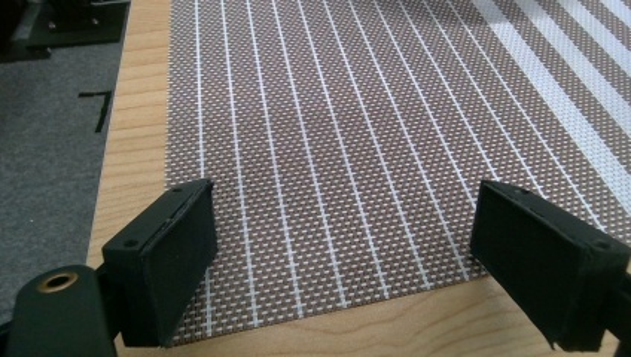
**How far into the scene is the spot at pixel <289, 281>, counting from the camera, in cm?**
9.7 centimeters

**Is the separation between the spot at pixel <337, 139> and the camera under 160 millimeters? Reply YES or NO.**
YES

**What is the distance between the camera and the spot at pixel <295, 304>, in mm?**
94 millimeters

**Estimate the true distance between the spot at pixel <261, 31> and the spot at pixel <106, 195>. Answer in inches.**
3.8 inches

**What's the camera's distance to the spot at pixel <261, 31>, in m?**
0.151 meters

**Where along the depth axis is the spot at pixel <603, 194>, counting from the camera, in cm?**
11.3 centimeters

